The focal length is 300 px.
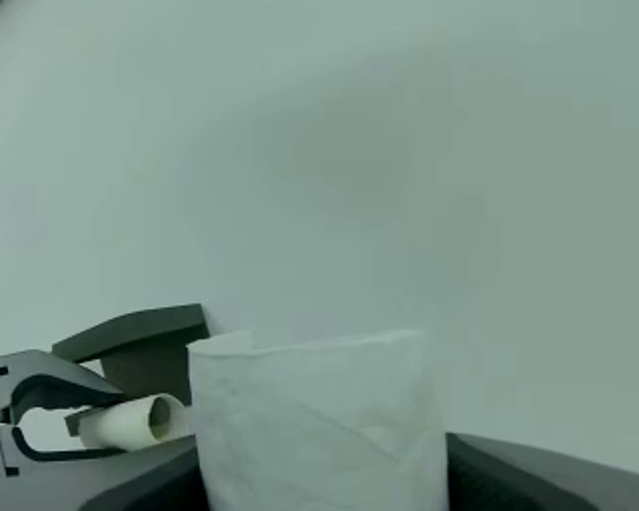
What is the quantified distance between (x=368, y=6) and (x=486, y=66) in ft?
0.453

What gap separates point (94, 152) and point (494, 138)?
0.456 meters

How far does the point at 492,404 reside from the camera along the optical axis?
0.217 metres

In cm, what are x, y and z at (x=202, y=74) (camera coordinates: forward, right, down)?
(30.6, -13.1, -20.5)

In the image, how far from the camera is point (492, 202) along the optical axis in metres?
0.231

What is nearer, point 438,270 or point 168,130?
point 438,270

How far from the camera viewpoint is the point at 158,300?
0.292 meters

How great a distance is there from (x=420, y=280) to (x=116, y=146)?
0.377 metres

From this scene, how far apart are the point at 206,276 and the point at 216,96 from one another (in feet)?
0.624

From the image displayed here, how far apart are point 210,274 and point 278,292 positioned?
0.071 m

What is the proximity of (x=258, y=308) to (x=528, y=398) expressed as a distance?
25.3 centimetres

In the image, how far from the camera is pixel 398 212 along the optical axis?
0.247 m

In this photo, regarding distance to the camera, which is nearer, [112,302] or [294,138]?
[294,138]

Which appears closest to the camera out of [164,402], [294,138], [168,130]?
[164,402]

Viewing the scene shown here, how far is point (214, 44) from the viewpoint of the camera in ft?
1.011

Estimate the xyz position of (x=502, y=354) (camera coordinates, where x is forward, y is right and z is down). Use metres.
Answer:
(0.220, 0.153, 0.081)

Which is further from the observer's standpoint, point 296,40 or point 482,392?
point 296,40

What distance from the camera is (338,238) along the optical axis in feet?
0.841

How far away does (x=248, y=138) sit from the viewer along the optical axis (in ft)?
0.930

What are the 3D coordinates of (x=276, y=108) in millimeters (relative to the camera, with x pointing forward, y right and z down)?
(280, -42, -143)

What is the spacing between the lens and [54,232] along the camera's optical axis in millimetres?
346

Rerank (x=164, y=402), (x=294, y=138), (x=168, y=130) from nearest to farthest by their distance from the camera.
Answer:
(x=164, y=402) < (x=294, y=138) < (x=168, y=130)

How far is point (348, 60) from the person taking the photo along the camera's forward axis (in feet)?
0.883
